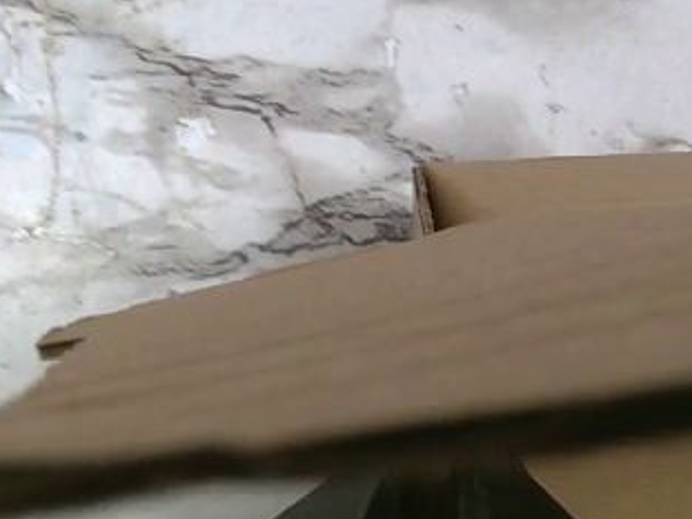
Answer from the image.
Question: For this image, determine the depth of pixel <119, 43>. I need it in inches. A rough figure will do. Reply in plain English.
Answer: Along the camera's viewing axis, pixel <119, 43> is 7 inches out.

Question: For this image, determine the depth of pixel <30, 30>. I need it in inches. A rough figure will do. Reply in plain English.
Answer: Along the camera's viewing axis, pixel <30, 30> is 7 inches out.

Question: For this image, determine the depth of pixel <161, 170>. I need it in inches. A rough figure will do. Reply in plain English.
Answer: Along the camera's viewing axis, pixel <161, 170> is 7 inches out.

